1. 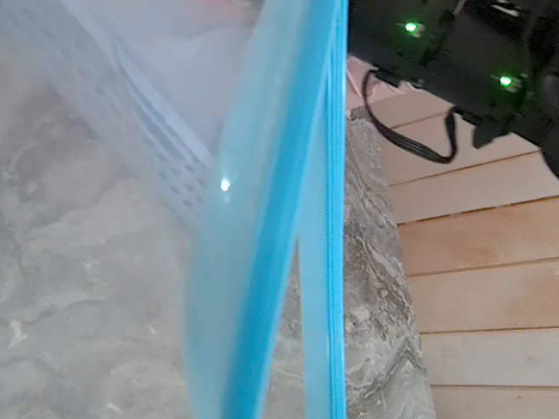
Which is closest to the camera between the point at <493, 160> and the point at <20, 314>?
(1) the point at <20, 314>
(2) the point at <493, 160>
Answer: 1
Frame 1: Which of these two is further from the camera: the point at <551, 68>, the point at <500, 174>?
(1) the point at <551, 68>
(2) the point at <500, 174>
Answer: 2
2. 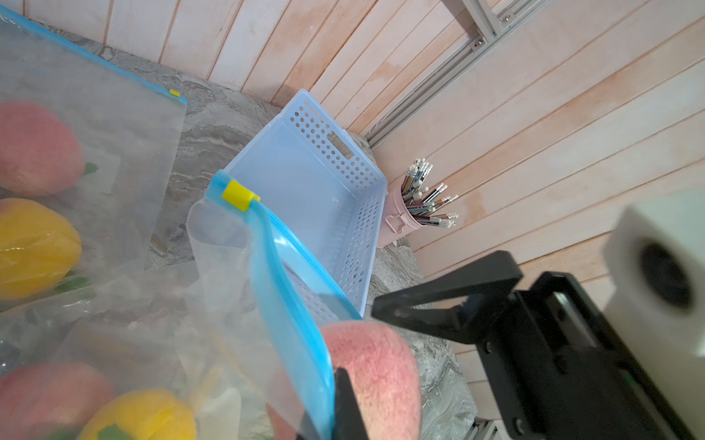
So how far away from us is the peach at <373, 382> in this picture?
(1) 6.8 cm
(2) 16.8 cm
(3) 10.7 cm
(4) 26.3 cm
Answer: 3
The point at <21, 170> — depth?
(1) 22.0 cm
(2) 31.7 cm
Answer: 1
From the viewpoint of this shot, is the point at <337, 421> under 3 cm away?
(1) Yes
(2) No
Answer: 2
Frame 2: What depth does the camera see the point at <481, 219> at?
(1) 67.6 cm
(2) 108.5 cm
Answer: 1
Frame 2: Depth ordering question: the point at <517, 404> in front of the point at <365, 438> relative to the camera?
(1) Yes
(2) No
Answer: 2
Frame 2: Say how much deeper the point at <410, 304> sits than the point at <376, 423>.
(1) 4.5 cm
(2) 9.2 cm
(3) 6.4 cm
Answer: 3
